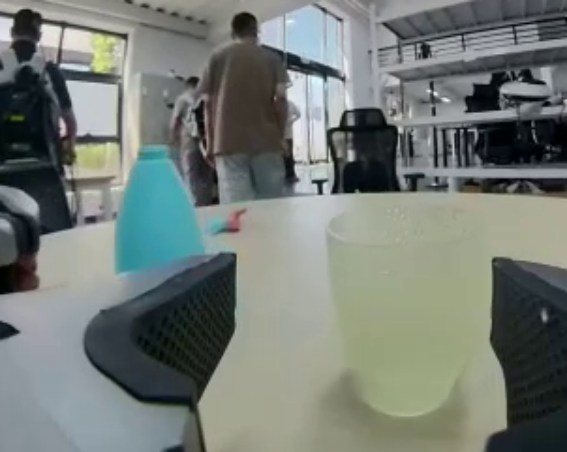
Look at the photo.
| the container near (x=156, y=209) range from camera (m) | 0.223 |
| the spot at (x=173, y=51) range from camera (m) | 3.775 |
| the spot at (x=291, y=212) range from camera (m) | 0.599 |
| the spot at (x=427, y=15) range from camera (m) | 1.510 |
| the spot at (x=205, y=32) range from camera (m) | 3.898 |
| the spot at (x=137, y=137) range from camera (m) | 3.368 |
